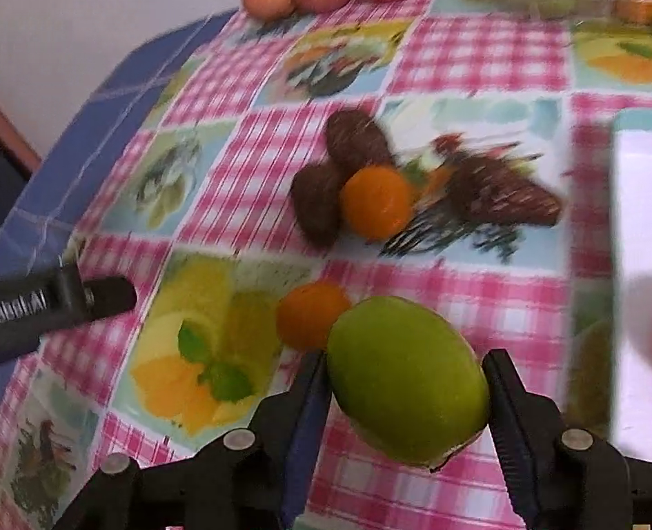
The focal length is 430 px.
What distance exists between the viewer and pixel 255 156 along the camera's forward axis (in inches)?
11.76

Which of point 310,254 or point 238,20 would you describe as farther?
point 238,20

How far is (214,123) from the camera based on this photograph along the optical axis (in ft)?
1.148

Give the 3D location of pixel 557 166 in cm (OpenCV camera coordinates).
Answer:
(12.0, -5.2, 19.4)

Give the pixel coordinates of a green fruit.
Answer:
(408,388)

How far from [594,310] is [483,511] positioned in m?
0.096

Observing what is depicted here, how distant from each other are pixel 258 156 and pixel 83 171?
0.284 meters

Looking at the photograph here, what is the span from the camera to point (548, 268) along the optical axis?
17.1 cm

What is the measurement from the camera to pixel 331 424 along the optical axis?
7.05 inches

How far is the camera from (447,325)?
10.4 centimetres

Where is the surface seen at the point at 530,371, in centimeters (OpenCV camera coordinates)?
(8.2, 4.5, 15.4)

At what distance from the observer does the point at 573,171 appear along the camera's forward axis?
0.619 feet

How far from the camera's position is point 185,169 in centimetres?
33.1

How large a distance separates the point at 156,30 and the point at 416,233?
0.662 metres

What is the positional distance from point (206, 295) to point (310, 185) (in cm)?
9.3

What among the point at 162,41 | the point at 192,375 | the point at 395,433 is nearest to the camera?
the point at 395,433

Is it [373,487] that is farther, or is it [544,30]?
[544,30]

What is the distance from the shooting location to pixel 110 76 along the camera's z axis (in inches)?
24.47
